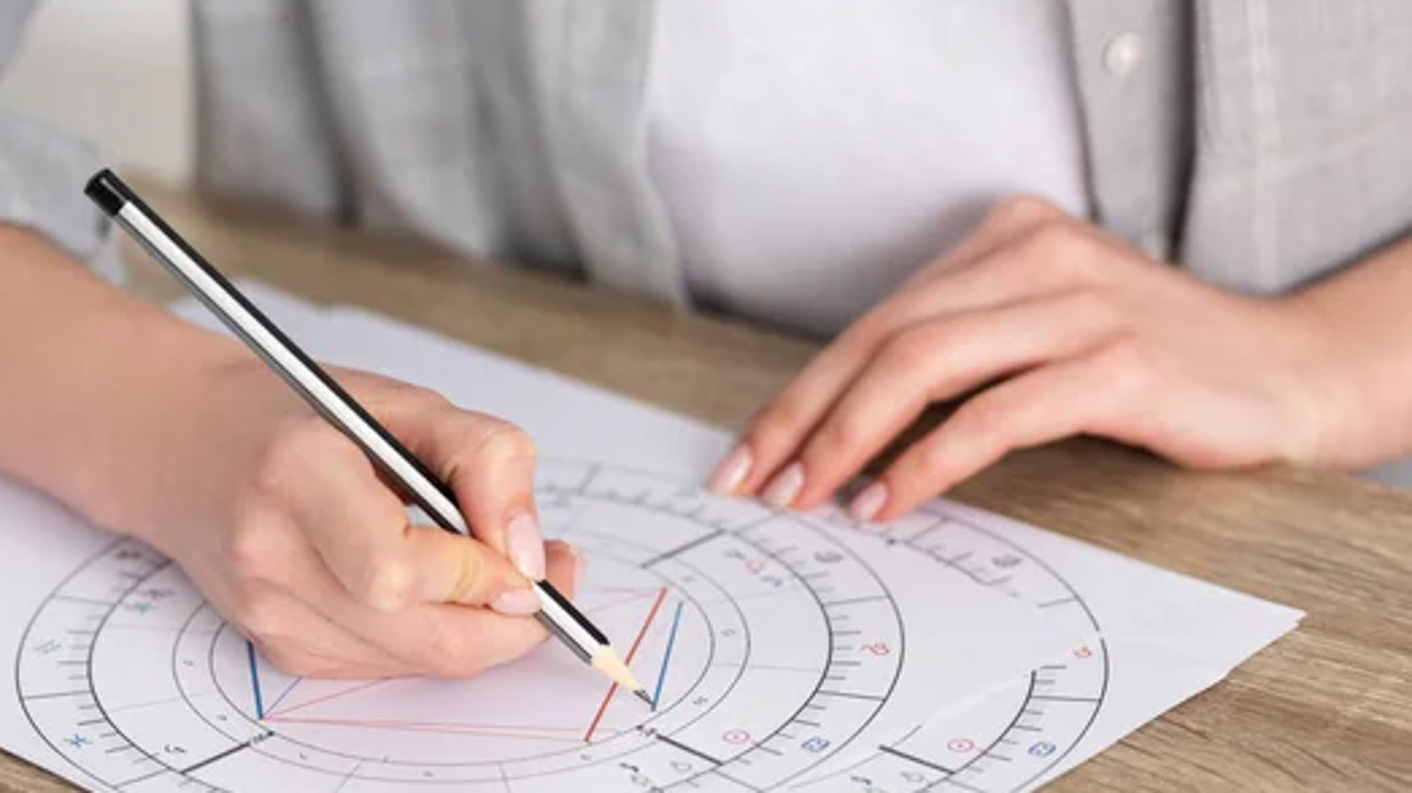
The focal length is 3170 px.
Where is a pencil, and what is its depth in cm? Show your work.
Pixel: (338, 408)
Edges: (95, 176), (652, 705)
Size in pixels = √((652 - 95)² + (705 - 176)²) = 768 px
Real size ≈ 16.0 cm
Depth = focal length × real size / size in pixels = 3170 × 16.0 / 768 = 66.0 cm
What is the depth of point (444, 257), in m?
0.961
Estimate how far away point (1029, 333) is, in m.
0.776
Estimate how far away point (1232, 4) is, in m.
0.815
